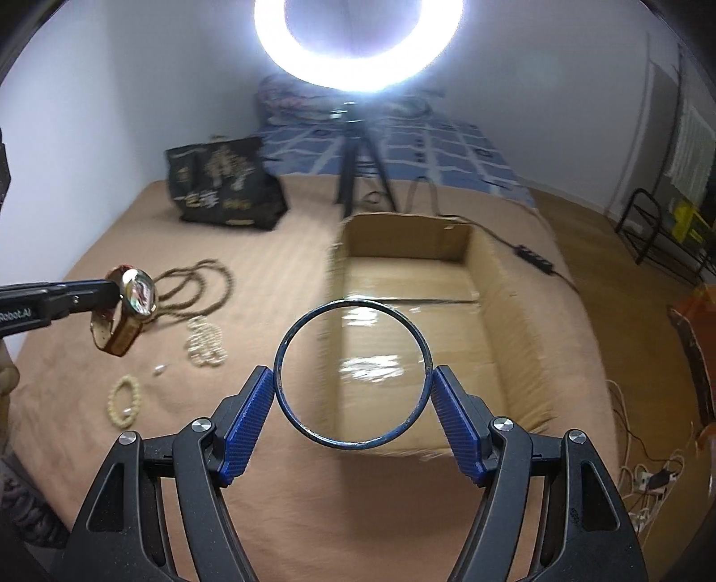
Find an open cardboard box and give the pixel. Answer "None" if you can't see it. -> [487, 314]
Where in the image can you see a loose pearl? Answer "None" if you can't see it. -> [159, 370]
Need depth of the spot at pixel [367, 76] from the camera. Roughly is fine. Spell it out. -> Ten inches.
